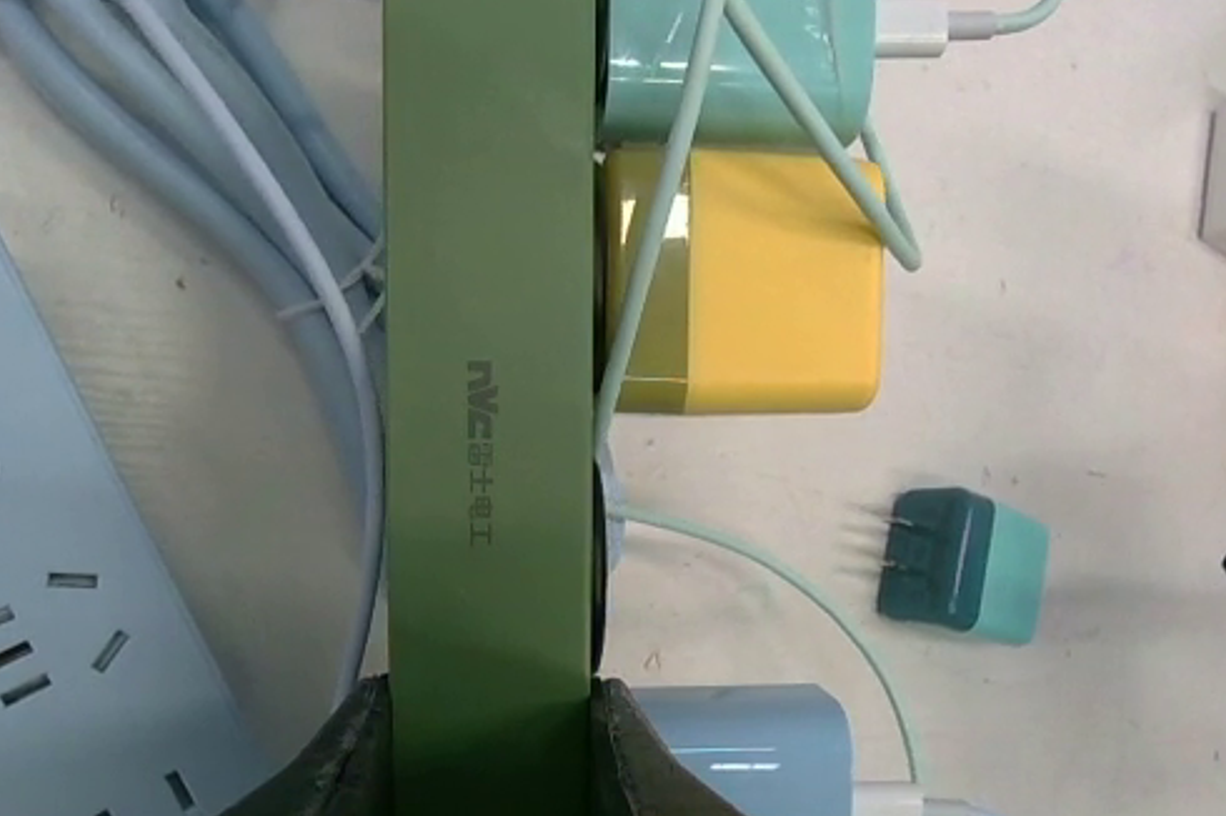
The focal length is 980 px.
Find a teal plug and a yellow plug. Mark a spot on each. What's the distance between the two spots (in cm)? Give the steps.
Teal plug: at (967, 559), depth ≈ 27.9 cm
Yellow plug: at (766, 304), depth ≈ 15.1 cm
Gap in the image plane ≈ 9.6 cm
Depth gap = 27.9 - 15.1 = 12.8 cm
Straight-line distance = √(gap in the image plane² + depth gap²) = √(9.6² + 12.8²) = 16.0 cm
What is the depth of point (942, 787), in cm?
31.2
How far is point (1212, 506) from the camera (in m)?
0.394
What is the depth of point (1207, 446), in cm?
39.3
